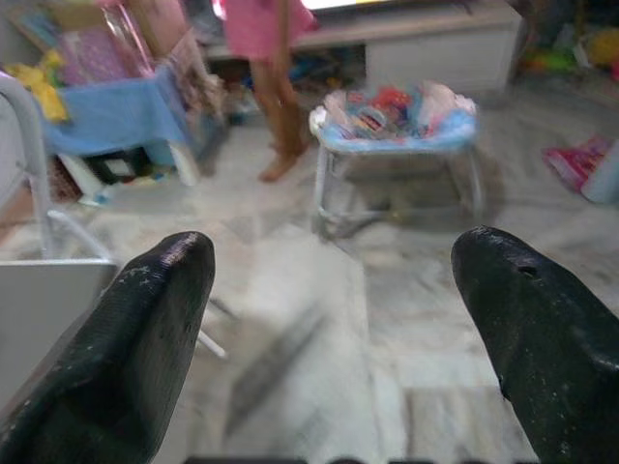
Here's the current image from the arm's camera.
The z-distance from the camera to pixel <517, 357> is 7.4 cm.
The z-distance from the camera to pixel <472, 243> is 9.5 cm.
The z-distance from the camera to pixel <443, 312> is 93.3 cm.
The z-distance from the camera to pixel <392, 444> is 76.1 cm.
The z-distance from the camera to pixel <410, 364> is 85.9 cm.
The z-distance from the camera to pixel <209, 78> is 151.4 cm.
